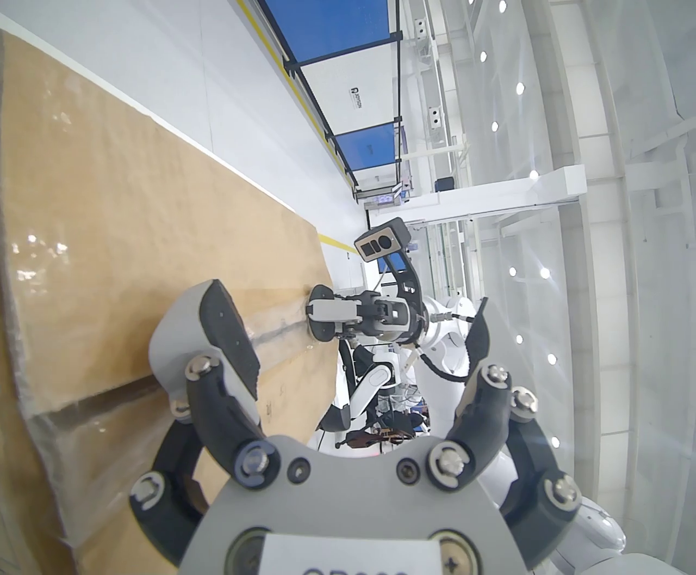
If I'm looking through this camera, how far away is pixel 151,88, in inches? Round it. 39
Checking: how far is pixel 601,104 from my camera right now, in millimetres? 4621
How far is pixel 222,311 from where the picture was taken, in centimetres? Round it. 10
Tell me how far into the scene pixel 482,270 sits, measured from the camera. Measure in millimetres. 7141
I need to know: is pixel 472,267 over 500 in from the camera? no
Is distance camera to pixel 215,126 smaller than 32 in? no
